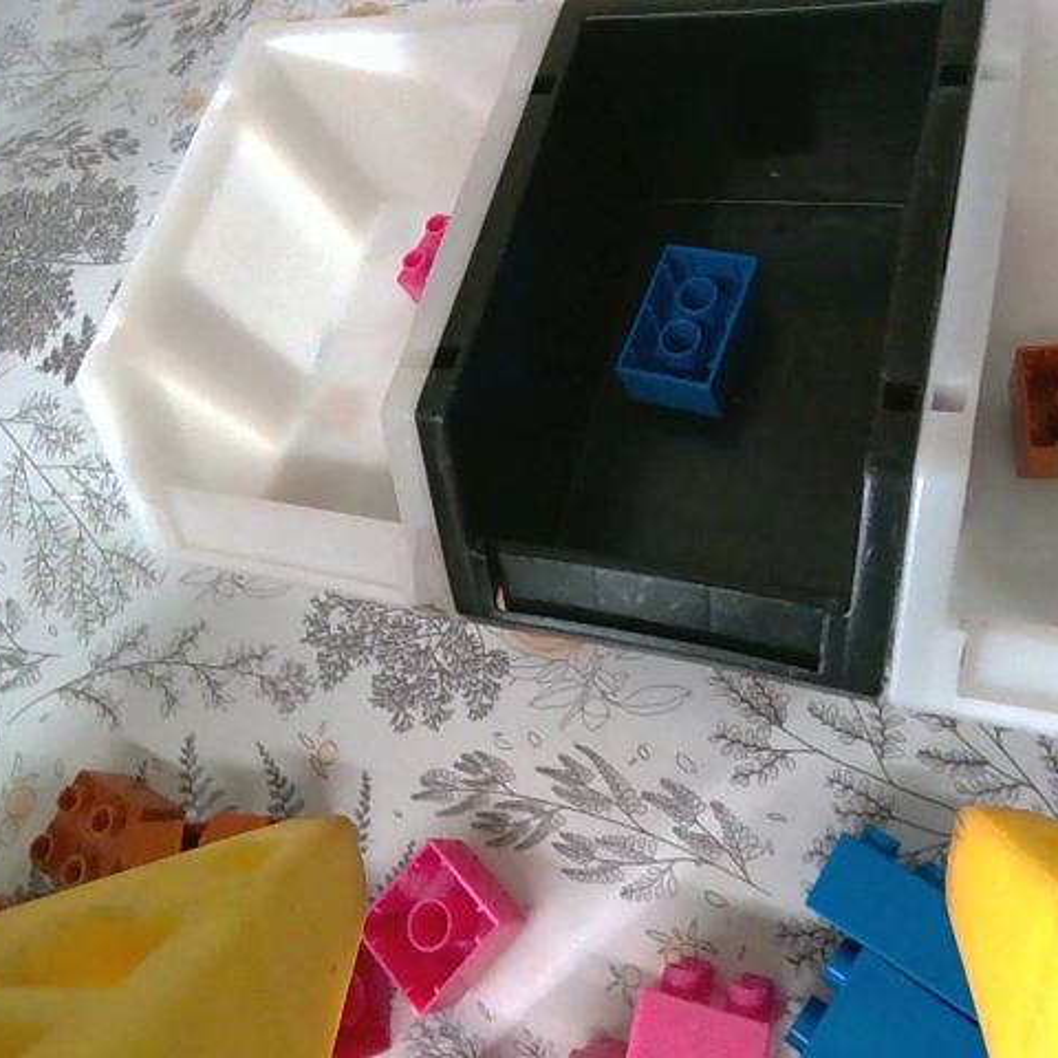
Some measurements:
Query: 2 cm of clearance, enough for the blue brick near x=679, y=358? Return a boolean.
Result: false
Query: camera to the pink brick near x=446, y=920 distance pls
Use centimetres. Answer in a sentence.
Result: The pink brick near x=446, y=920 sits about 22.9 cm away.
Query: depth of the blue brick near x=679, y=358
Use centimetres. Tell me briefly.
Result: Maybe 26.3 cm.
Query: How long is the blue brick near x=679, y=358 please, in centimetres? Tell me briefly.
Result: Around 5.2 cm long.
